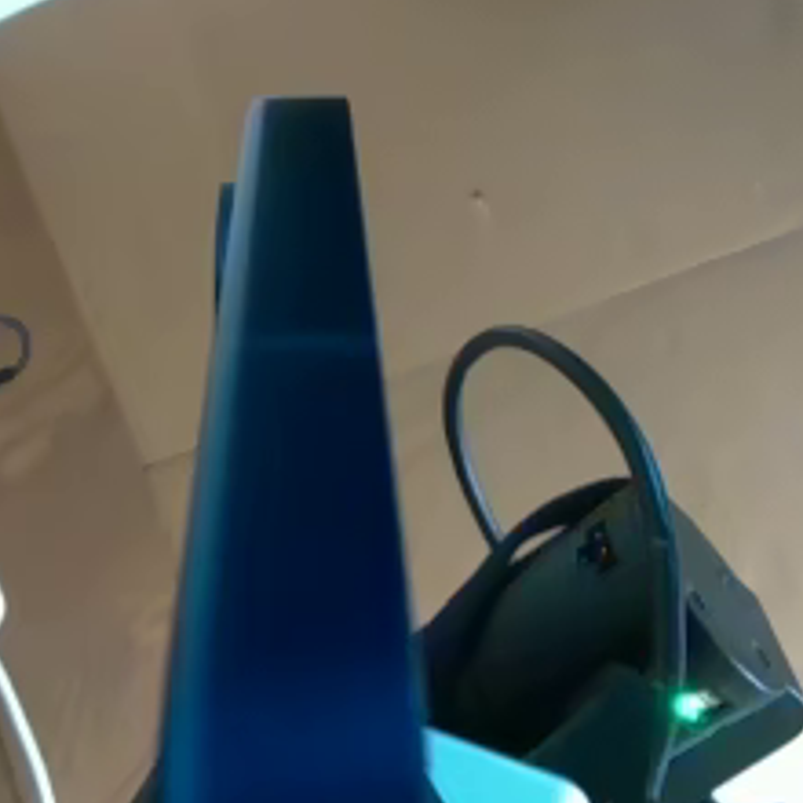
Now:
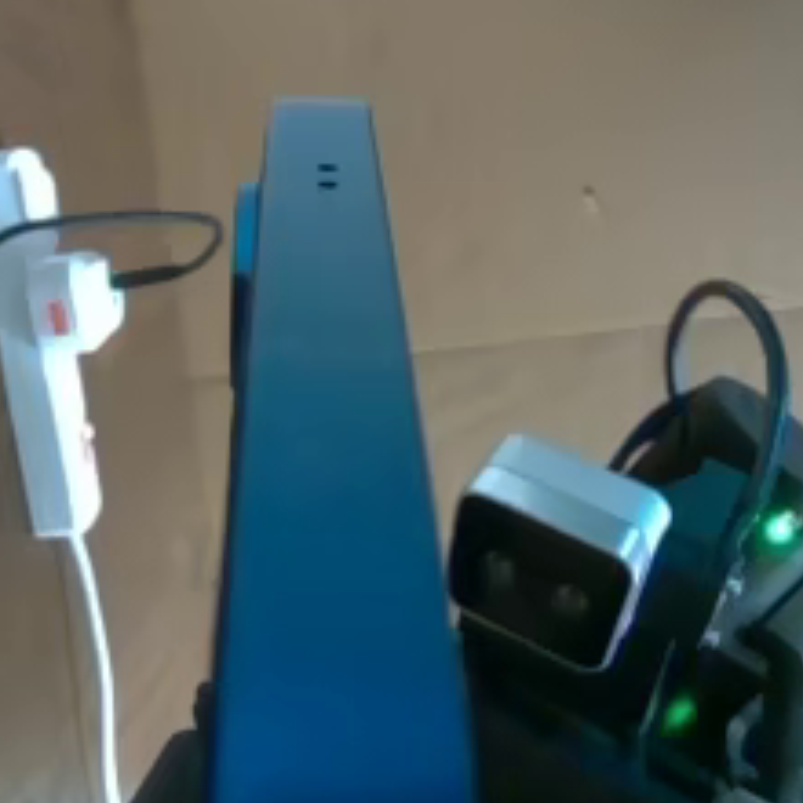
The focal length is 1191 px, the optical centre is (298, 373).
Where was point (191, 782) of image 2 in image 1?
on the gripper
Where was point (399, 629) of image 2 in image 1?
on the gripper
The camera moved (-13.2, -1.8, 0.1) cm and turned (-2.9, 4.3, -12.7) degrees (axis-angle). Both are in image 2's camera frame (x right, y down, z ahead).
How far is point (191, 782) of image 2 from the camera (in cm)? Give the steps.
Same point in image 1: it moves with the camera, so can't triangulate
Estimated depth ≈ 8.2 cm
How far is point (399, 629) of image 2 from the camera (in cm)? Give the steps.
Same point in image 1: it moves with the camera, so can't triangulate
Estimated depth ≈ 6.5 cm
